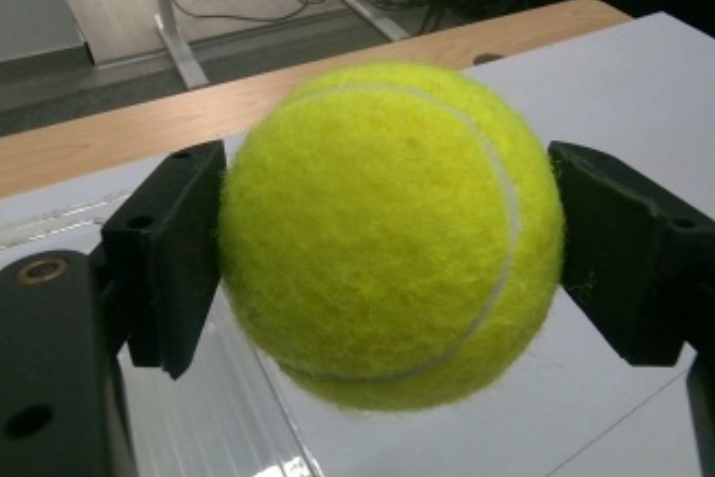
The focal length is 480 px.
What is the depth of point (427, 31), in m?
1.916
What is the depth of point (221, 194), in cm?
10.0
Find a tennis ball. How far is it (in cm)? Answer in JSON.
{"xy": [390, 220], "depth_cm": 7.9}
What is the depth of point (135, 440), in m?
0.218
